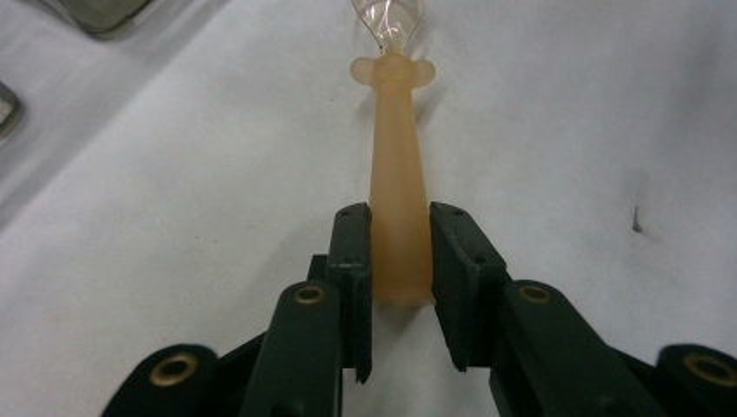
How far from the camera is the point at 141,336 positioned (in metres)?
0.10

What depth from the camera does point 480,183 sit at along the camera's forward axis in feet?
0.42

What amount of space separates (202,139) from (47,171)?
50 mm

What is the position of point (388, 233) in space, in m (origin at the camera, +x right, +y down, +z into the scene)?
(0.005, 0.006, 0.087)

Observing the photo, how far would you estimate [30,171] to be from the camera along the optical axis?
122mm

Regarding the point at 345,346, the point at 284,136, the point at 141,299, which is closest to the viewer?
the point at 345,346

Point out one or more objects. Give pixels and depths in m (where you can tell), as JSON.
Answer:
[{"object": "spoon", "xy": [397, 146], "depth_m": 0.096}, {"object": "clear bowl", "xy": [383, 19]}]

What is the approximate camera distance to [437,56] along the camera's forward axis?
0.479 ft

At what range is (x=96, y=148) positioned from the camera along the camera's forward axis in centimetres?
12.6

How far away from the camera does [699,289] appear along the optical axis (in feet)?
0.38

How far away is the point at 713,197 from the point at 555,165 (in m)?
0.05

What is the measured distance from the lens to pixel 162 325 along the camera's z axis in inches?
4.20

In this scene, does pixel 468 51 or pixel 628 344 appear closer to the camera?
pixel 628 344

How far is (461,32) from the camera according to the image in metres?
0.15

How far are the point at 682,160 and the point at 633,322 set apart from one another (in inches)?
2.52

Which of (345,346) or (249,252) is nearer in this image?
(345,346)

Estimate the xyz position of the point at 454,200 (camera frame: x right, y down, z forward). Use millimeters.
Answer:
(28, -3, 124)

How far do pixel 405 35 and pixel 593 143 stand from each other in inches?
3.04
